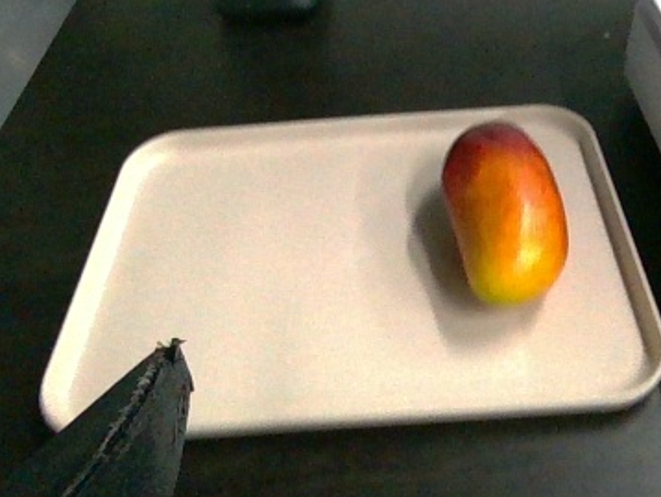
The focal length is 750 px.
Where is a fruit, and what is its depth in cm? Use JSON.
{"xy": [503, 198], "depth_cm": 37.2}
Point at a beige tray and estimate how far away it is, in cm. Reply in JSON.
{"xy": [290, 248], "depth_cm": 43.0}
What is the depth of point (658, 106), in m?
0.44
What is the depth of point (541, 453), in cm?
33.3
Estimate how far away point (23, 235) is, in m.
0.46
